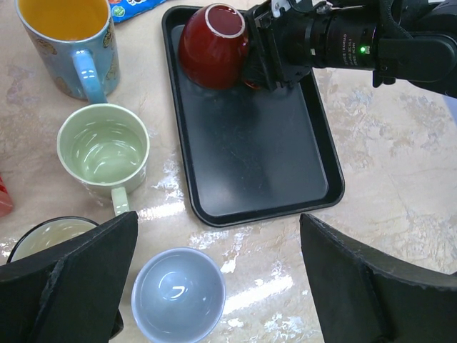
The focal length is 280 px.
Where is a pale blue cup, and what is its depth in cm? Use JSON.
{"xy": [178, 294], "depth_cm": 32.1}
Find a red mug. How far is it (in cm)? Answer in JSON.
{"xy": [213, 42], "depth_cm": 36.5}
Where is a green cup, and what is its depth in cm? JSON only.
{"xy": [103, 138], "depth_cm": 34.0}
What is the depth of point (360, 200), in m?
0.457
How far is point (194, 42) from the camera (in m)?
0.379
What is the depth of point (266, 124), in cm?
44.1
